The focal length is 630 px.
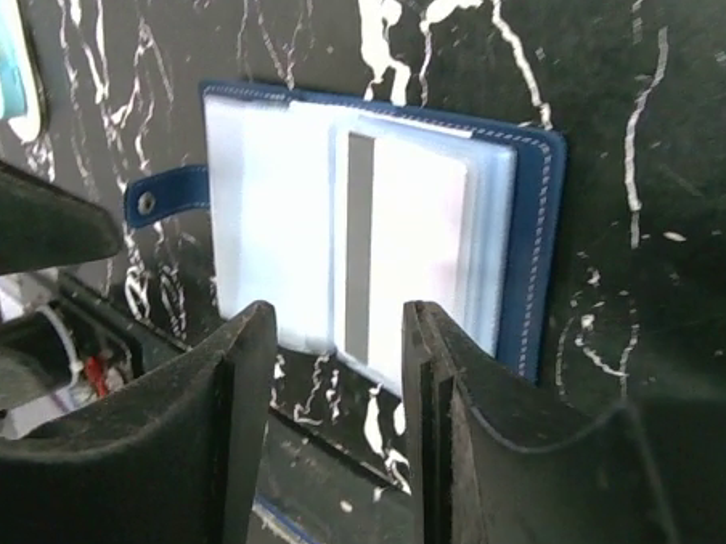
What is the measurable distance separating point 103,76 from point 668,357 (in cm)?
30.8

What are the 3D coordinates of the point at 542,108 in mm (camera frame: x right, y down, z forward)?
(49, -45, 169)

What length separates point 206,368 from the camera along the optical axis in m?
0.099

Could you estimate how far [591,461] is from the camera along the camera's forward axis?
0.044 metres

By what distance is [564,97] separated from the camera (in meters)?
0.164

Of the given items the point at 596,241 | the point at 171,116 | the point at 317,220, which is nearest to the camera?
the point at 596,241

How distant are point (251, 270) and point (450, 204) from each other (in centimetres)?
10.5

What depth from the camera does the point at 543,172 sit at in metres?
0.170

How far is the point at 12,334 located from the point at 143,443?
17.13 inches

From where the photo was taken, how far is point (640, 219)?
0.525 feet

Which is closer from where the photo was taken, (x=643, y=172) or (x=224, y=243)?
(x=643, y=172)

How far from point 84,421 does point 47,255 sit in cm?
14.1

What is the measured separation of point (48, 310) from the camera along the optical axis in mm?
467

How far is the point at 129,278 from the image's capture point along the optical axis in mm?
392

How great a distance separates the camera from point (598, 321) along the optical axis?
0.178 m

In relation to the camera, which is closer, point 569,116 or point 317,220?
point 569,116

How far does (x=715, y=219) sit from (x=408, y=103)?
96 millimetres

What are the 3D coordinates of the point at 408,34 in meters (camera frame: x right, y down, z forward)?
(0.014, -0.074, 0.192)

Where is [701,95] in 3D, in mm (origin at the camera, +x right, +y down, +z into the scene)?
(78, -40, 141)

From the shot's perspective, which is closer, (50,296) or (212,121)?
(212,121)

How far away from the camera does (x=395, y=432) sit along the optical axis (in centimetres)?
25.6

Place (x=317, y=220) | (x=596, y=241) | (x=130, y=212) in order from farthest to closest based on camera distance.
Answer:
(x=130, y=212), (x=317, y=220), (x=596, y=241)

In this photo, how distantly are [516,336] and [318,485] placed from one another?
6.47 inches
